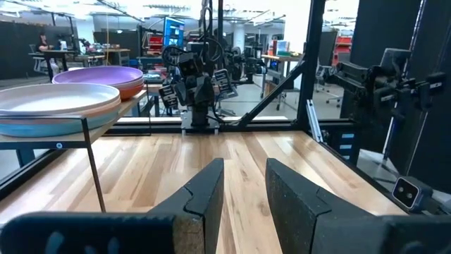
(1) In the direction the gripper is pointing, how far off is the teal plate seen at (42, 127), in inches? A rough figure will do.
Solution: 7 inches
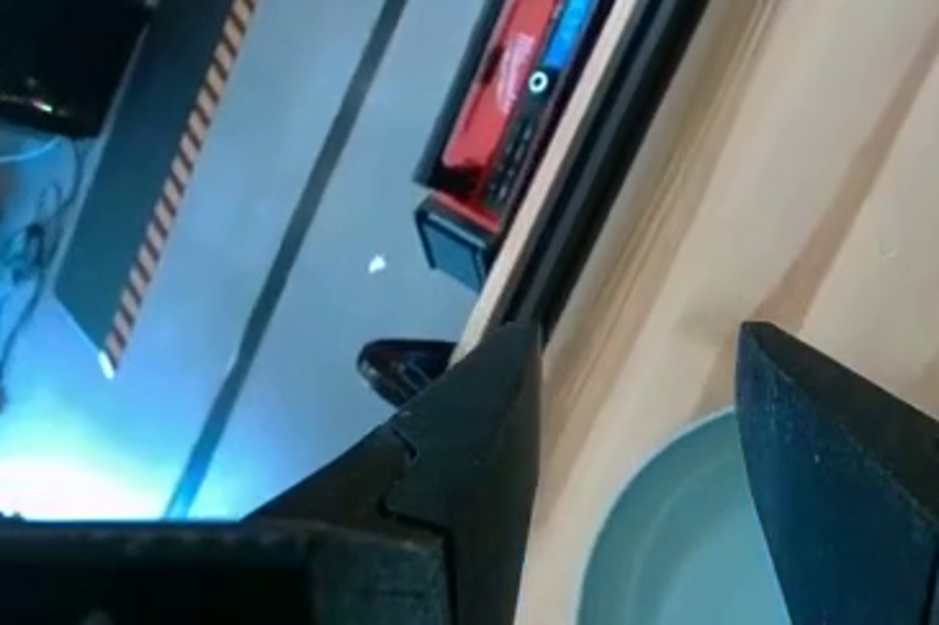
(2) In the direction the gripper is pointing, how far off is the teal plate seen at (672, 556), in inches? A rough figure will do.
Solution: 6 inches
